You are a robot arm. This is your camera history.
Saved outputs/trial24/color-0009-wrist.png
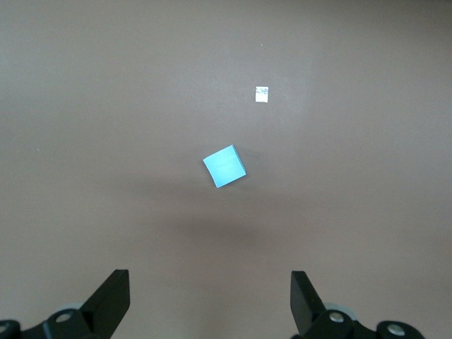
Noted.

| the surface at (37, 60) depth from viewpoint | 21.4 inches |
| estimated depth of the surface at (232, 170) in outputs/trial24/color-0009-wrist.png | 20.2 inches |
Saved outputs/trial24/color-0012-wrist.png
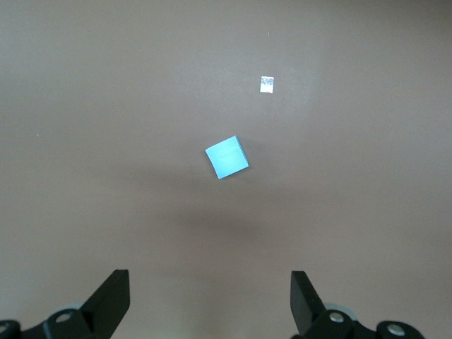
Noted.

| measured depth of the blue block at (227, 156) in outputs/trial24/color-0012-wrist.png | 19.9 inches |
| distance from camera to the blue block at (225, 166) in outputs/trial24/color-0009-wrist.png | 20.2 inches |
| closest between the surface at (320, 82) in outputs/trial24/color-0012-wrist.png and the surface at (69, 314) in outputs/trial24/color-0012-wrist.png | the surface at (69, 314) in outputs/trial24/color-0012-wrist.png |
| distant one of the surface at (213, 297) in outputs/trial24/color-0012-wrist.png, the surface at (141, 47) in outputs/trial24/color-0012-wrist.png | the surface at (213, 297) in outputs/trial24/color-0012-wrist.png |
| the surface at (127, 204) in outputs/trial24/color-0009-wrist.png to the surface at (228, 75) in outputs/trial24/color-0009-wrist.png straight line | 13.4 inches |
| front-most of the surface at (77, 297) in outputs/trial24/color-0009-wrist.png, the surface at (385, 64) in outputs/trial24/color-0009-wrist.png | the surface at (385, 64) in outputs/trial24/color-0009-wrist.png |
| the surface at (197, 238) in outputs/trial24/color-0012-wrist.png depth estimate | 23.3 inches |
